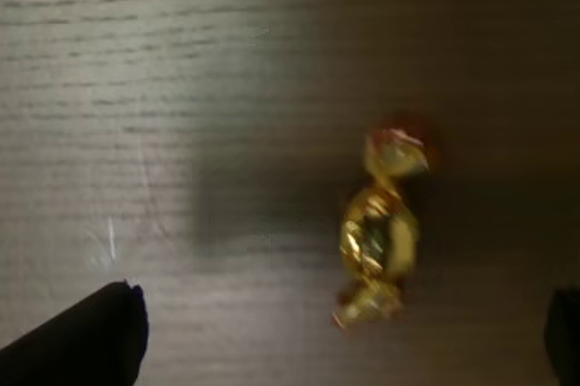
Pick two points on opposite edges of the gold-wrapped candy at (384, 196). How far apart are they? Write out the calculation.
Physical span ≈ 5.2 cm
Edge pixels: (367, 318), (395, 128)
Apparent span = sqrt((395 - 367)^2 + (318 - 128)^2) = 192 px
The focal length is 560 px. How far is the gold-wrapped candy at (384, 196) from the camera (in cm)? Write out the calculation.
Depth = focal length * physical span / apparent span = 560 * 5.2 / 192 = 15.2 cm
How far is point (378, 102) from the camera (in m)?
0.15
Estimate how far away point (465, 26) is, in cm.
14.7
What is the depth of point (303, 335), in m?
0.16
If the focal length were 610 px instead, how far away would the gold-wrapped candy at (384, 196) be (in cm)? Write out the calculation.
Depth = focal length * physical span / apparent span = 610 * 5.2 / 192 = 16.5 cm
